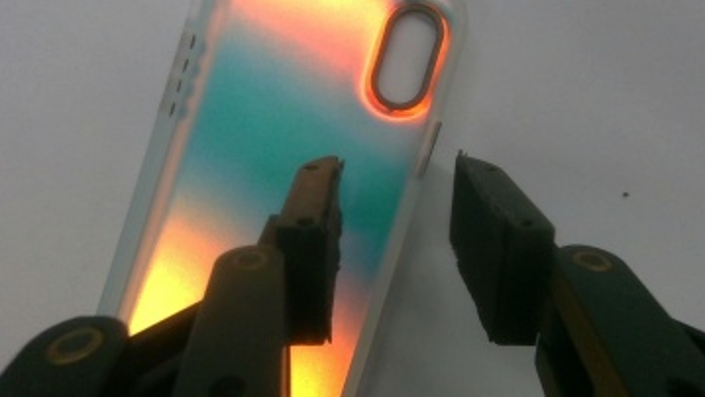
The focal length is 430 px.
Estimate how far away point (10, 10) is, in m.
0.14
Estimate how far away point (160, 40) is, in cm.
13.3
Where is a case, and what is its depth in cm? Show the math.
Pixel: (277, 101)
Opposite edges: (155, 121), (414, 201)
Apparent span = sqrt((414 - 155)**2 + (201 - 121)**2) = 271 px
Physical span ~ 8.3 cm
Distance from the camera = focal length * physical span / apparent span = 430 * 8.3 / 271 = 13.2 cm
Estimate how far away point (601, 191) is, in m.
0.12
